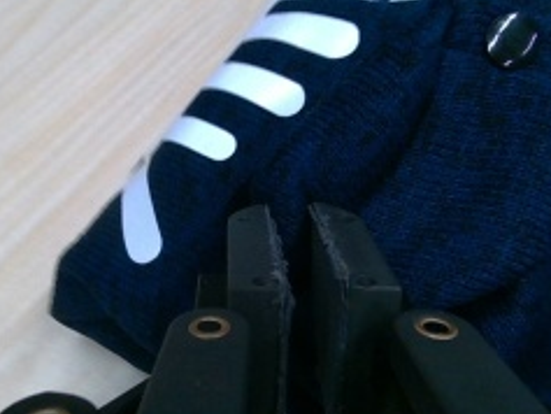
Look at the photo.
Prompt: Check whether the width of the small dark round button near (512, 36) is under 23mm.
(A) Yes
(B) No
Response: A

